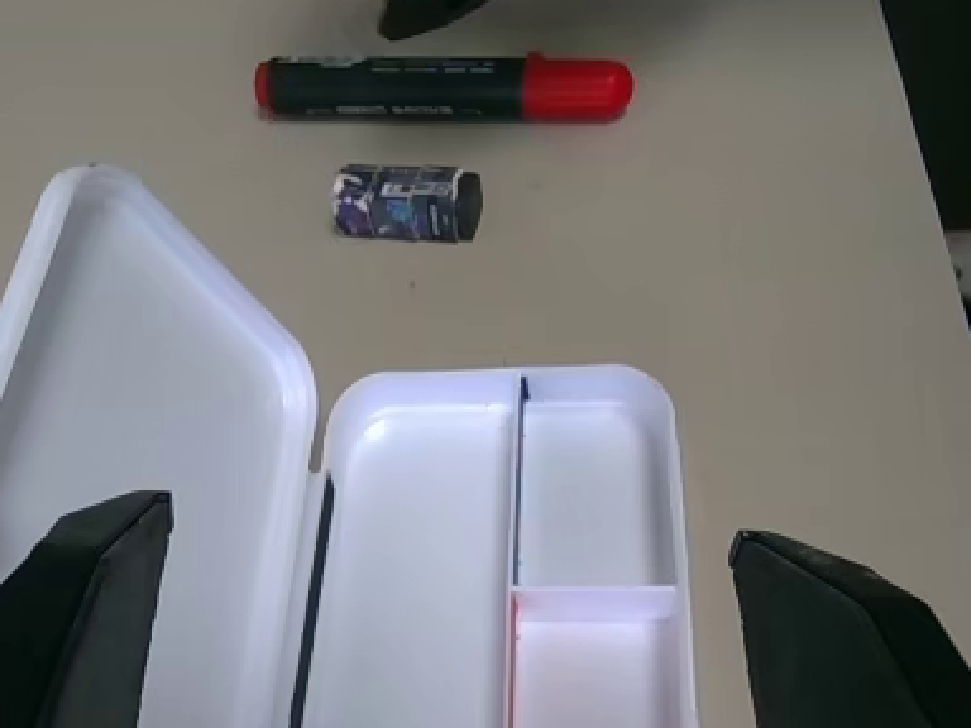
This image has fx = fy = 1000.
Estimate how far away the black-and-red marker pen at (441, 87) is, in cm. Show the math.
Real size: about 12.3 cm
Endpoints: (256, 87), (633, 87)
Size in the image = 633 - 256 = 377 px
Depth = focal length * real size / size in the image = 1000 * 12.3 / 377 = 32.6 cm
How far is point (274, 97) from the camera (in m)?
0.334
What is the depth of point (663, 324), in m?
0.267
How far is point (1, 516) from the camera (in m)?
0.175
